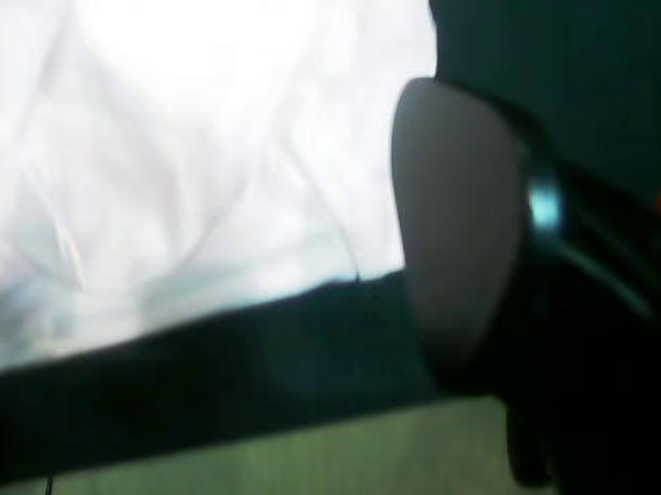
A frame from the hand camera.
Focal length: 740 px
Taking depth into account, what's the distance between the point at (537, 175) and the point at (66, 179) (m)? 0.187 m
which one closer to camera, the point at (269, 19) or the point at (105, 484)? the point at (269, 19)
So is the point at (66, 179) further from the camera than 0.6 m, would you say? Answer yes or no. no
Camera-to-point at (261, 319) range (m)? 0.262 m
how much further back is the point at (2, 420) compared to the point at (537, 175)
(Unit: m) 0.168 m
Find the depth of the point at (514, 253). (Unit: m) 0.077 m
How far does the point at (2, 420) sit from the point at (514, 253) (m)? 0.220 m
